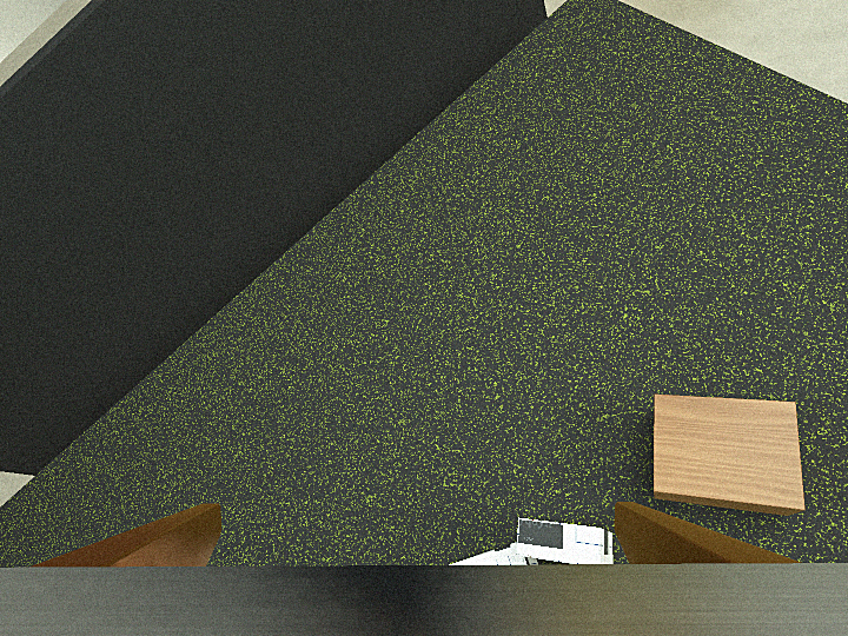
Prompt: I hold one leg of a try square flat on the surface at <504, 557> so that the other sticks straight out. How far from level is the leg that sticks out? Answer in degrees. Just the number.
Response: 90

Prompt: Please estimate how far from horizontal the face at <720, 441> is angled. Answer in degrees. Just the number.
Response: 0

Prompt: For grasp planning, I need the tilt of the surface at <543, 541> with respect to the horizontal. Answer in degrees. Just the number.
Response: 0

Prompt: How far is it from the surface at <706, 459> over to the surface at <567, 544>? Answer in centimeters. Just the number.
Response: 10.1

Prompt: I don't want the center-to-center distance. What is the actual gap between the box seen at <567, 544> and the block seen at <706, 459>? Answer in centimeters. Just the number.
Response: 3.7

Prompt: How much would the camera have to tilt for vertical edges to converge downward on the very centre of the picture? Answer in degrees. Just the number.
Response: 32

